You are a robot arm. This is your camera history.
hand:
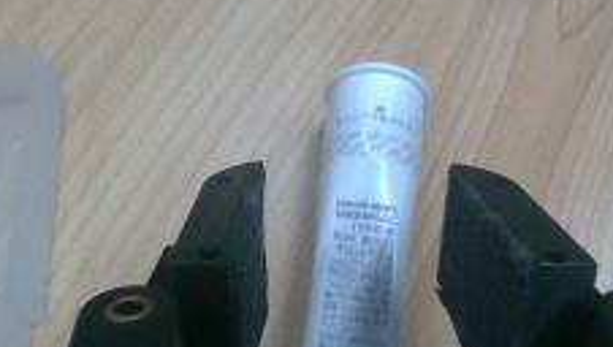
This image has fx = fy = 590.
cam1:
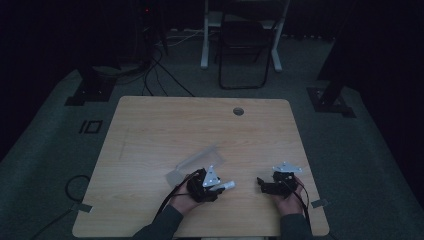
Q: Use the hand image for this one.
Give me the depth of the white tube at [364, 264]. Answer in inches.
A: 4.7 inches.
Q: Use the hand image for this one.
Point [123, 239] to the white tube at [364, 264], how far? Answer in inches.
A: 2.6 inches.
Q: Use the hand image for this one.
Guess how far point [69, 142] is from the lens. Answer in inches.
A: 6.5 inches.
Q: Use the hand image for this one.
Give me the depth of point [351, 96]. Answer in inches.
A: 5.5 inches.
